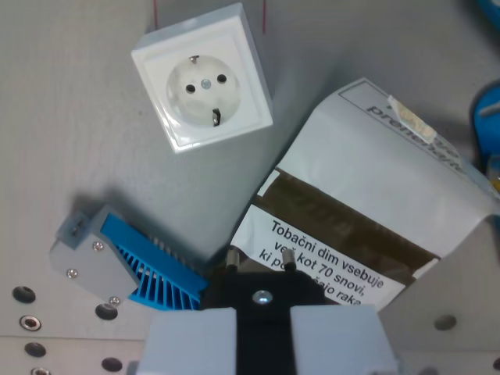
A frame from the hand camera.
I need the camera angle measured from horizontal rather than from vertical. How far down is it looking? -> 63 deg.
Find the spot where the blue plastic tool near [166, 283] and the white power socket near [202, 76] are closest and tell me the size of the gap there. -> 3.4 in.
